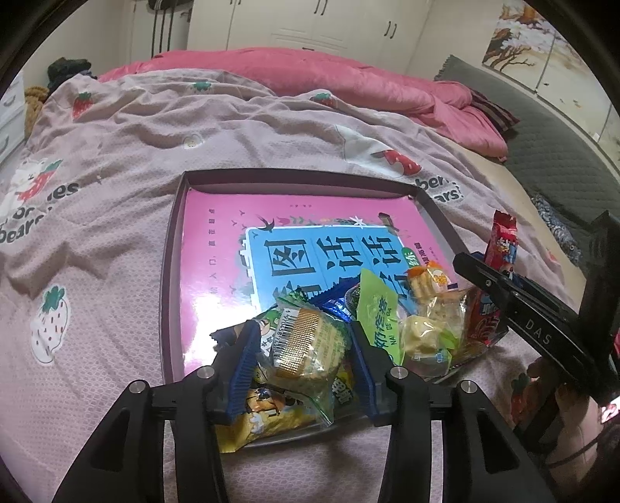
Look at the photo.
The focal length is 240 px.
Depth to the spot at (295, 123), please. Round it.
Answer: Approx. 13 in.
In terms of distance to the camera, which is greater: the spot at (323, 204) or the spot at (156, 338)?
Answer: The spot at (323, 204).
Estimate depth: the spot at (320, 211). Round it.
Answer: Approx. 10 in.
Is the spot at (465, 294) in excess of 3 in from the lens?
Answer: Yep.
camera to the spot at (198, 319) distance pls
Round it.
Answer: Approx. 6 in.
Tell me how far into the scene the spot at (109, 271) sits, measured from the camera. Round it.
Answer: Approx. 6 in.
